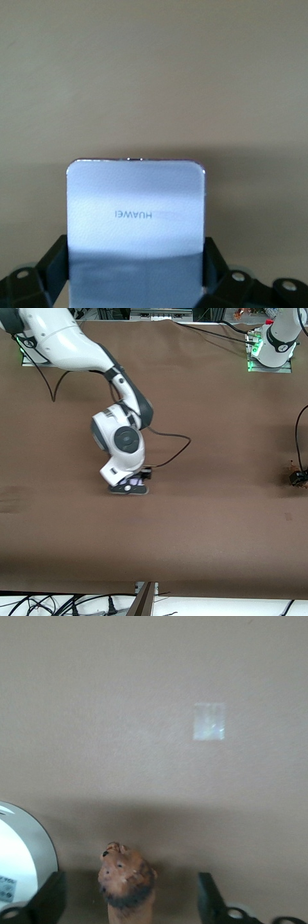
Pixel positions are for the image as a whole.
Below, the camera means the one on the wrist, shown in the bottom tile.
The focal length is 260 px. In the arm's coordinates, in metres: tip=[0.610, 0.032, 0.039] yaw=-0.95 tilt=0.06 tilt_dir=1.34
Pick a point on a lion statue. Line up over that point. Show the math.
Lion statue: pixel (127, 888)
Going straight down, the gripper lands at: (131, 881)
Offset right in the picture: about 0.000 m
Offset up in the picture: about 0.004 m
Picture right, in the arm's axes = (cos(yaw), sin(yaw)) = (cos(-0.95), sin(-0.95)) = (0.582, -0.813)
Picture up, in the arm's axes = (-sin(yaw), cos(yaw)) = (0.813, 0.582)
Move = offset right * picture right + offset up * picture up = 0.000 * (0.582, -0.813) + 0.004 * (0.813, 0.582) = (0.003, 0.002) m
Goal = tip + move = (0.610, 0.032) + (0.003, 0.002) = (0.613, 0.034) m
Distance to move = sqrt(0.003^2 + 0.002^2) = 0.004 m
Lined up before the move (within 0.02 m)? 0.004 < 0.02, so yes
